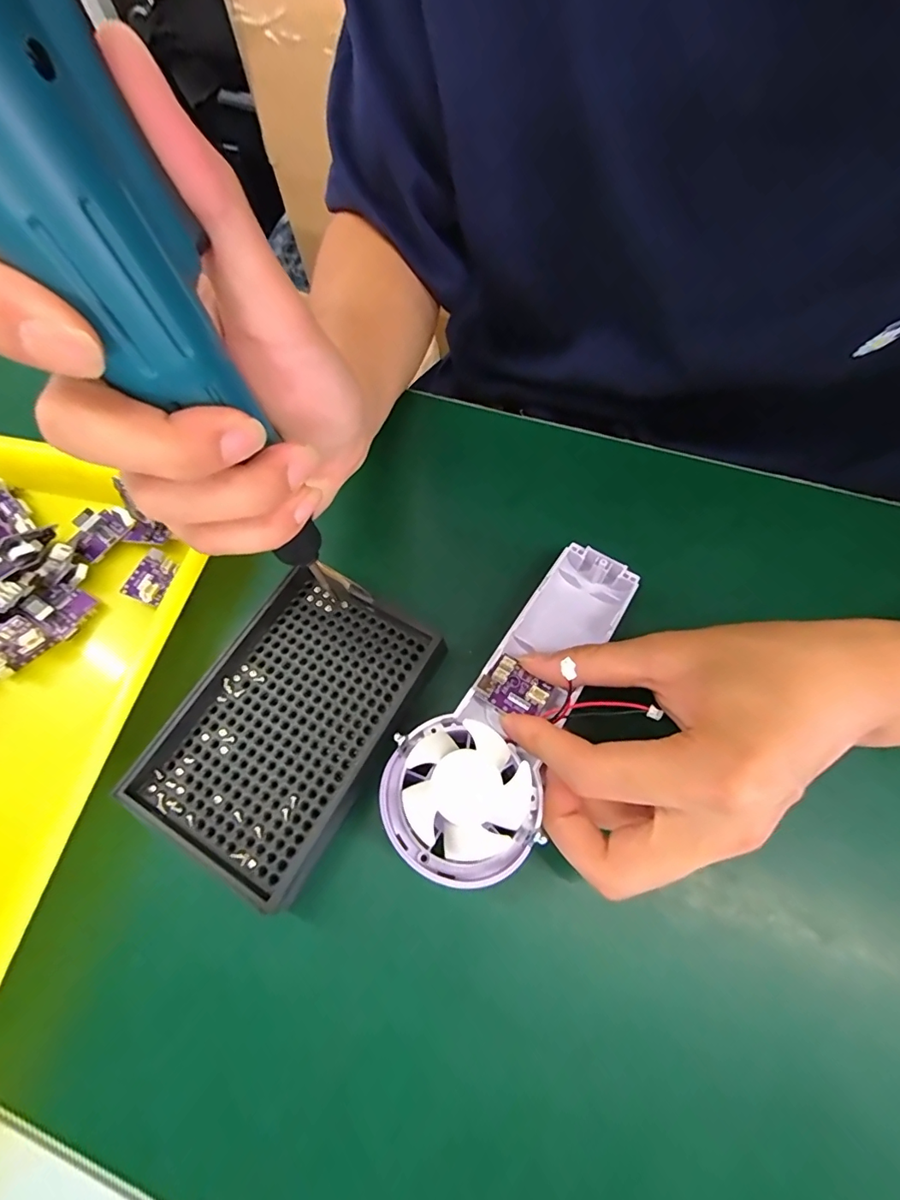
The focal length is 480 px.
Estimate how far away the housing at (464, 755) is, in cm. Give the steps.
Edges: (571, 543), (446, 887)
Physical size ≈ 16.7 cm
Apparent size = √((571 - 446)² + (887 - 543)²) = 366 px
Distance from the camera = focal length · physical size / apparent size = 480 · 16.7 / 366 = 21.9 cm
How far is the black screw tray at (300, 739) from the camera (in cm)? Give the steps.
Edges: (385, 608), (192, 854)
Physical size ≈ 14.8 cm
Apparent size = √((385 - 192)² + (854 - 608)²) = 313 px
Distance from the camera = focal length · physical size / apparent size = 480 · 14.8 / 313 = 22.7 cm
